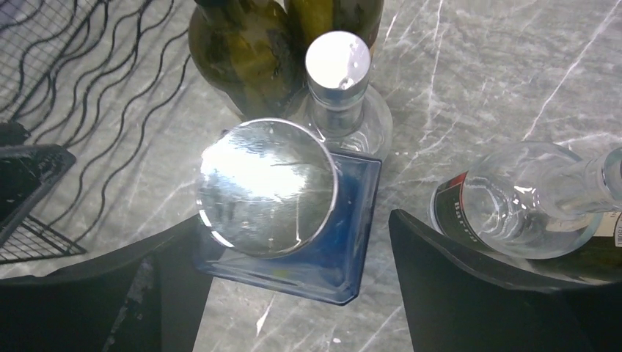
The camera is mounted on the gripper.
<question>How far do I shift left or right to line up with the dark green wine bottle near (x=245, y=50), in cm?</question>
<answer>Should be 4.0 cm left.</answer>
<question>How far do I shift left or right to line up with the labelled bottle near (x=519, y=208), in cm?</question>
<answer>Should be 15.4 cm right.</answer>
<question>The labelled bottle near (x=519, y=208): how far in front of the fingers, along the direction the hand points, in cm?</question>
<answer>4.9 cm or so.</answer>
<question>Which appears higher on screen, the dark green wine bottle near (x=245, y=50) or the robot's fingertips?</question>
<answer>In the image, the dark green wine bottle near (x=245, y=50) appears higher than the robot's fingertips.</answer>
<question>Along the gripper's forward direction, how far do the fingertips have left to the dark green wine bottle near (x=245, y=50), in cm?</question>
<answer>About 10.9 cm, forward only.</answer>
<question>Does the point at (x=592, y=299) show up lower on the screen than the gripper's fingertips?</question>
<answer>Yes.</answer>
